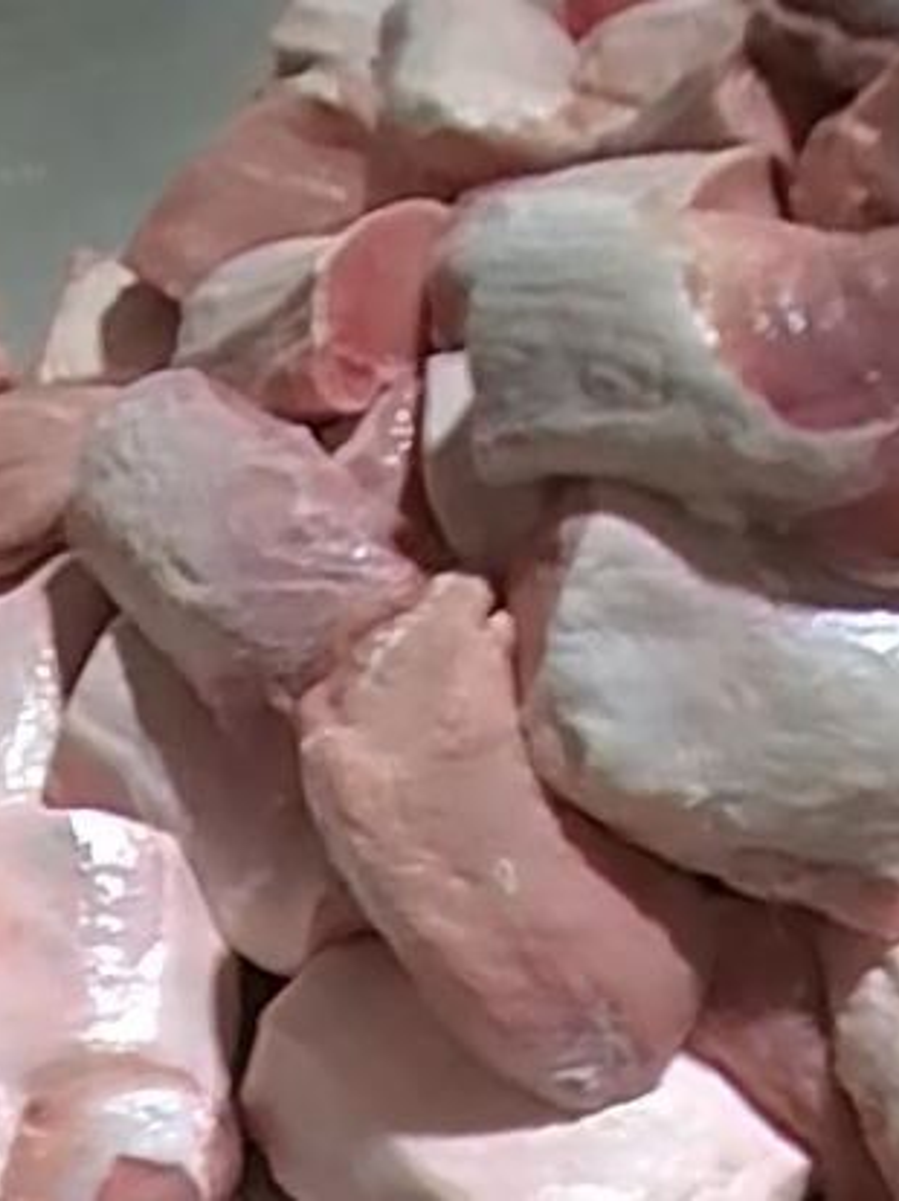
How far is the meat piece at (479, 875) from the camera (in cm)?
58.5
